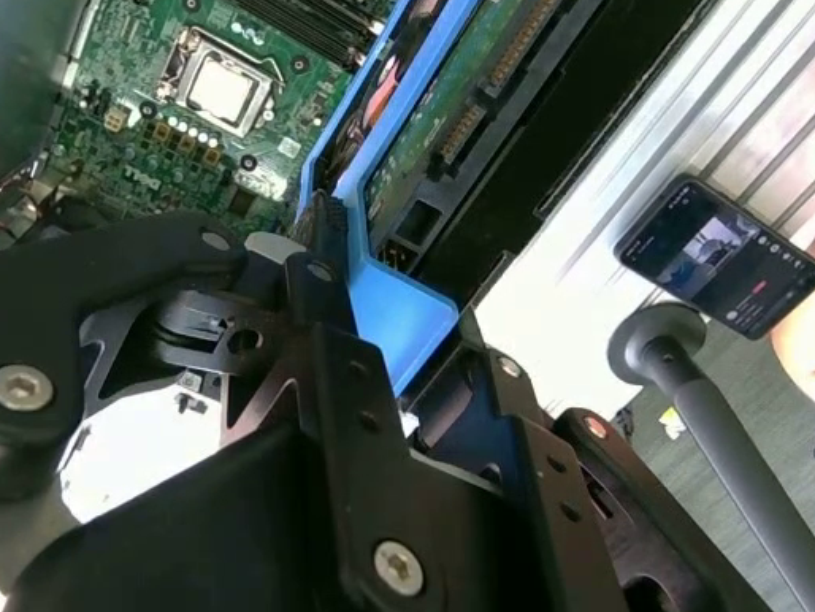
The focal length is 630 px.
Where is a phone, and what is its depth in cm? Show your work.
Position in the image: (695, 244)
Endpoints: (693, 306), (751, 215)
Apparent size = √((751 − 693)² + (306 − 215)²) = 108 px
Real size ≈ 8.0 cm
Distance = focal length × real size ÷ apparent size = 630 × 8.0 ÷ 108 = 46.7 cm
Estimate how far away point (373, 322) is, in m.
0.131
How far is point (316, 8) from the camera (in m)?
0.377
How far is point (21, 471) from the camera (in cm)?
6.4
